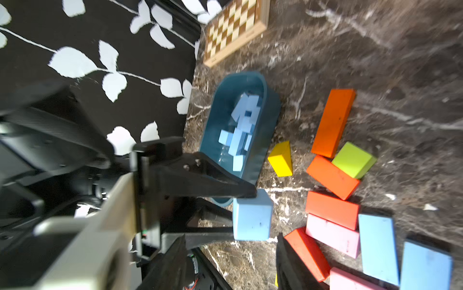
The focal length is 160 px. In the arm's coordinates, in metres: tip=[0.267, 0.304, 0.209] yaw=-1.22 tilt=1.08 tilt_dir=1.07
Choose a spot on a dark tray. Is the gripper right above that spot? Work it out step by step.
Dark tray: at (270, 105)
Going straight down, the gripper lands at: (341, 217)
Gap right in the picture ~ -0.071 m
Gap up in the picture ~ 0.164 m
Picture right, in the arm's axes = (cos(yaw), sin(yaw)) = (cos(-1.22), sin(-1.22)) = (0.344, -0.939)
Picture up, in the arm's axes = (-sin(yaw), cos(yaw)) = (0.939, 0.344)
Move = gap right * picture right + gap up * picture up = -0.071 * (0.344, -0.939) + 0.164 * (0.939, 0.344) = (0.130, 0.123) m
Goal = tip + move = (0.267, 0.304) + (0.130, 0.123) = (0.397, 0.427) m
Distance to move = sqrt(0.130**2 + 0.123**2) = 0.179 m
Lined up (within 0.02 m)? 0.179 >= 0.02, so no
